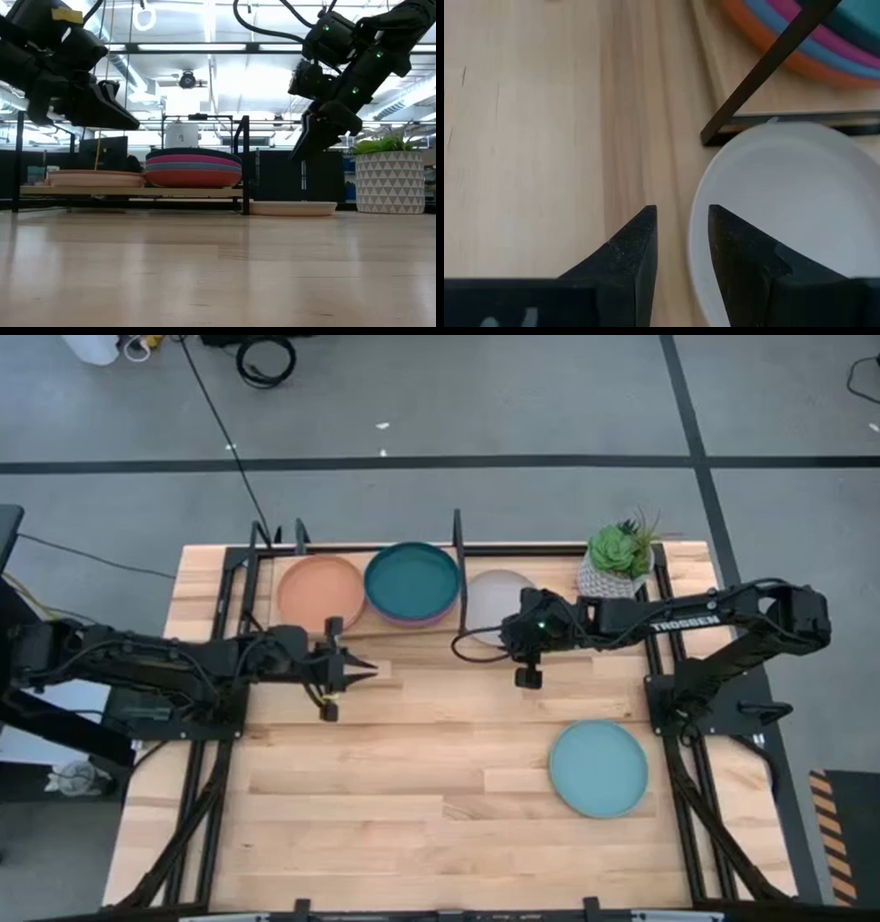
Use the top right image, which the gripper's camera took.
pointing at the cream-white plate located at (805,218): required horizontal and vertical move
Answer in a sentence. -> To face the cream-white plate located at (805,218) head-on, the hand should translate 10.0 centimetres right and 6.0 centimetres down.
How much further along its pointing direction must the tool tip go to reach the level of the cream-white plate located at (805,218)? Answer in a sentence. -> In the pointing direction, the distance still to close between the jaws and the cream-white plate located at (805,218) is 9.8 centimetres.
